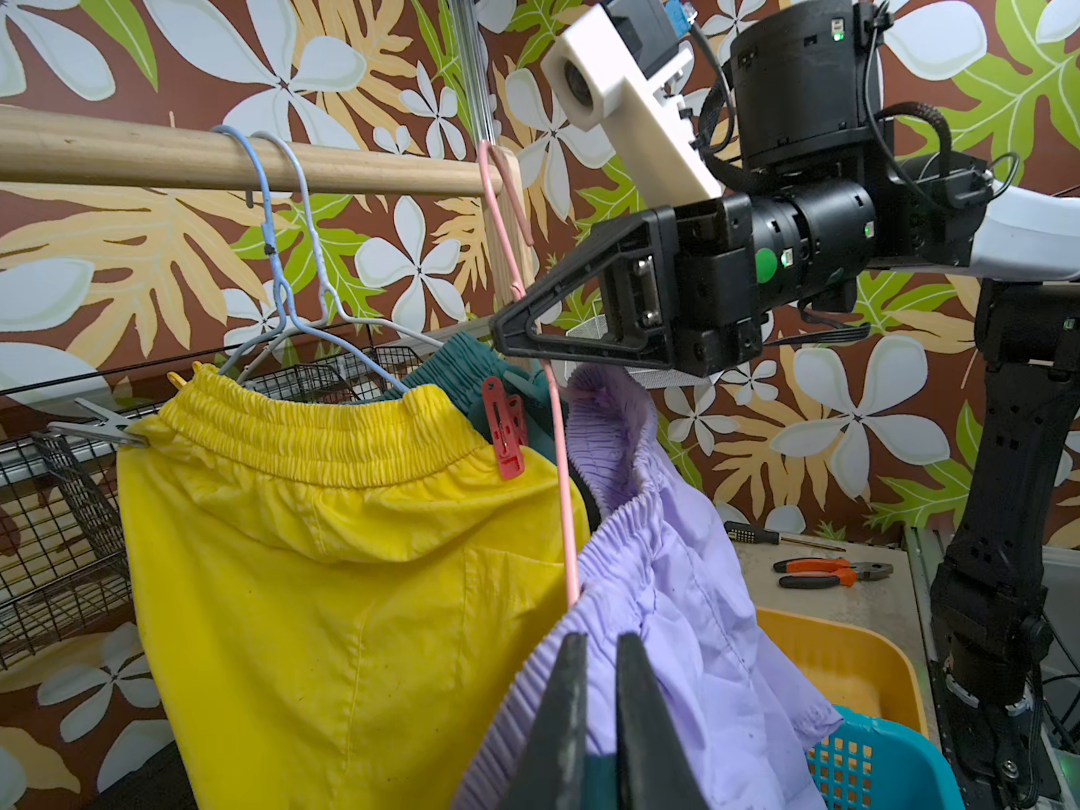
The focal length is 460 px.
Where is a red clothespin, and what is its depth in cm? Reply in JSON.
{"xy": [505, 434], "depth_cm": 24.4}
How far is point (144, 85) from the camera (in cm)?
46.2
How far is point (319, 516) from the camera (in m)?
0.272
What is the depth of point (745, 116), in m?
0.231
